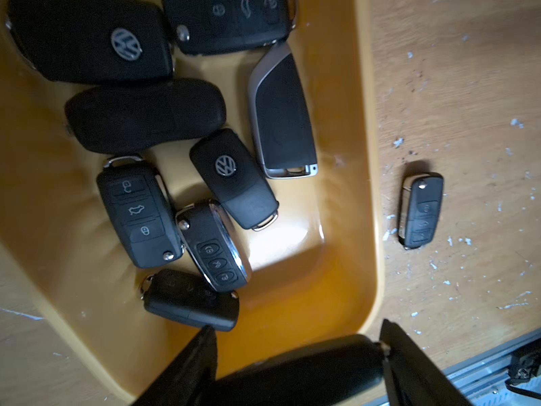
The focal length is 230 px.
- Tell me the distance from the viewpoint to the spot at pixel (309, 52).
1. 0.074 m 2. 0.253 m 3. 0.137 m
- 3
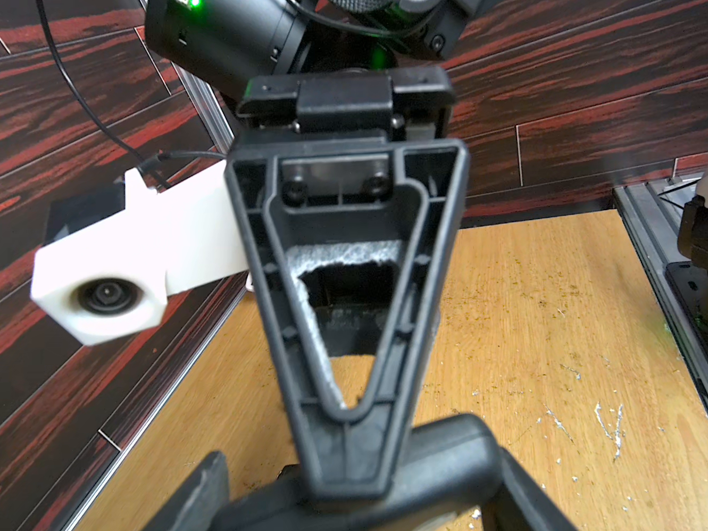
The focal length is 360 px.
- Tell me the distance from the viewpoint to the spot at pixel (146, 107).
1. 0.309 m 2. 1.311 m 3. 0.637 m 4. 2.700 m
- 3
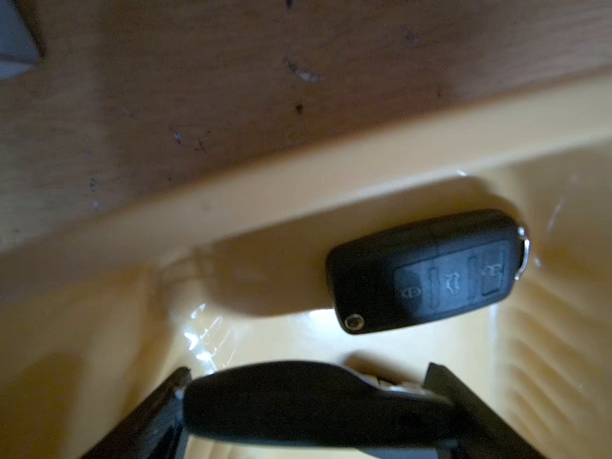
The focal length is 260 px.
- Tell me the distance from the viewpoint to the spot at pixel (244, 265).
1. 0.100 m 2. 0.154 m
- 1
